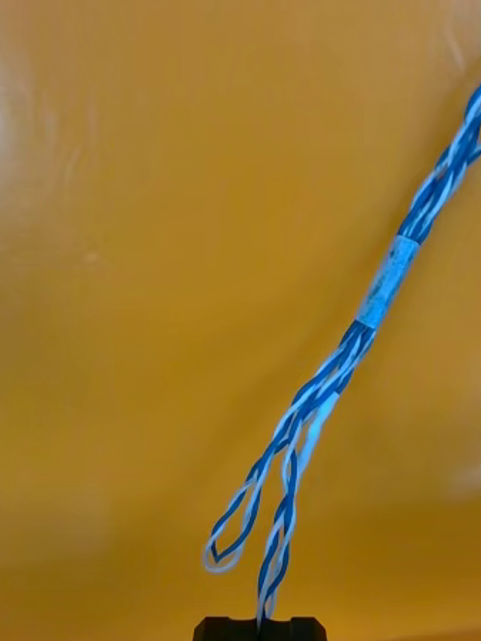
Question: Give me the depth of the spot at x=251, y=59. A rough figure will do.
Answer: Roughly 4 in

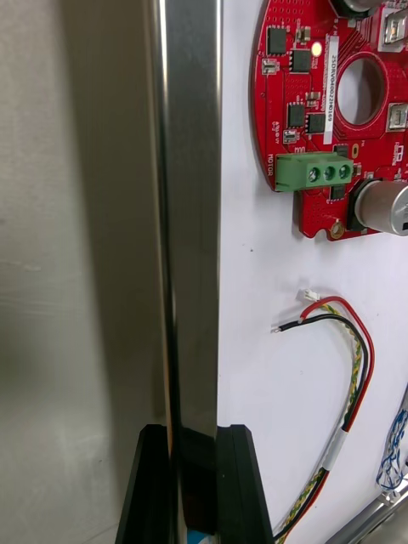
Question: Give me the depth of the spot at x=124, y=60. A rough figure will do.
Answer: Roughly 3 in

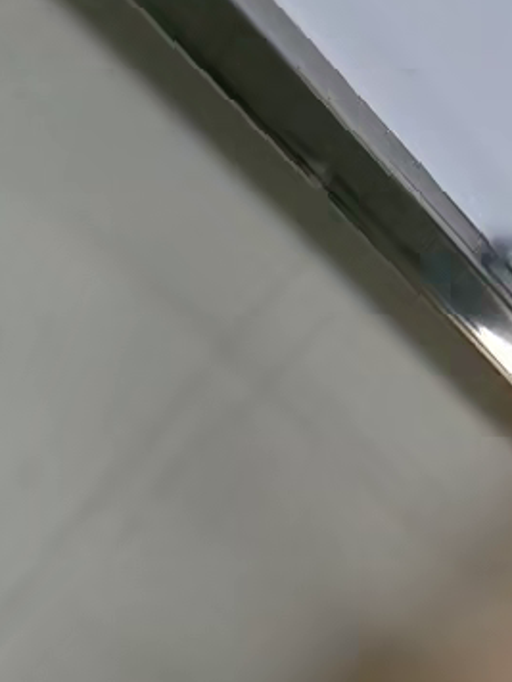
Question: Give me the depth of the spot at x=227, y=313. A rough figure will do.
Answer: Roughly 7 in

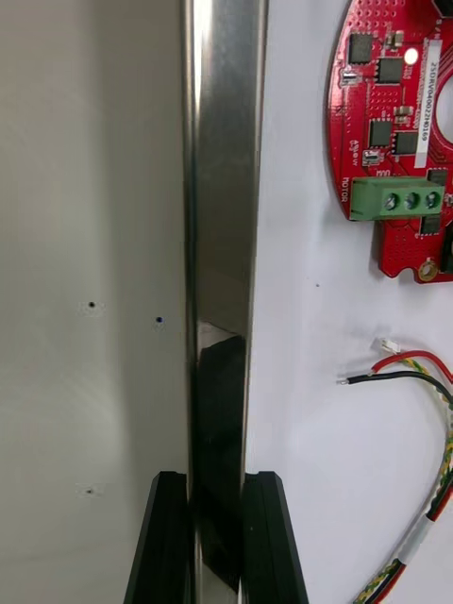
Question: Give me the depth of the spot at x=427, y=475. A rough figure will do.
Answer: Roughly 8 in

